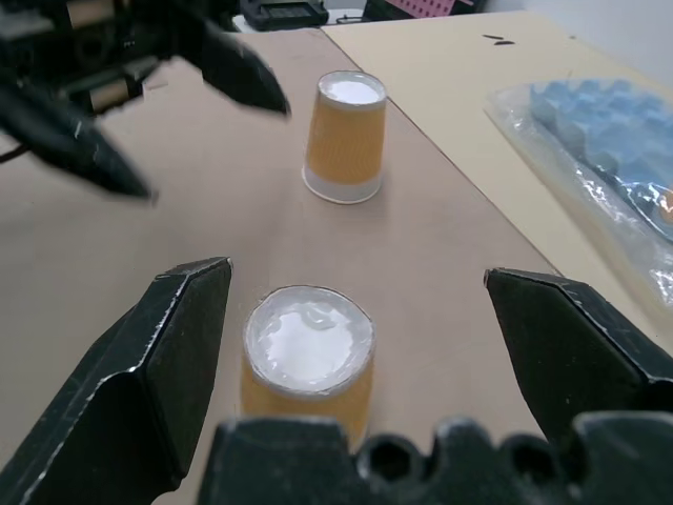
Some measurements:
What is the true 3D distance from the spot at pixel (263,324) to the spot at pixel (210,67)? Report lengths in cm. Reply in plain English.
Taking depth into account, the spot at pixel (263,324) and the spot at pixel (210,67) are 14.2 cm apart.
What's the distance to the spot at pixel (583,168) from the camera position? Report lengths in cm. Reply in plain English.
Seen from the camera, the spot at pixel (583,168) lies at a depth of 38.2 cm.
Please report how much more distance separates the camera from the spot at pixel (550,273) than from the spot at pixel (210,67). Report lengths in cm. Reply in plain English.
Subtracting the depth of the spot at pixel (210,67) from that of the spot at pixel (550,273) gives 10.0 cm.
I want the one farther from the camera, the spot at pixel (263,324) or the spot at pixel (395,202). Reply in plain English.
Between the spot at pixel (263,324) and the spot at pixel (395,202), the object deeper in the scene is the spot at pixel (395,202).
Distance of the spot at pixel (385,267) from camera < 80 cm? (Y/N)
Y
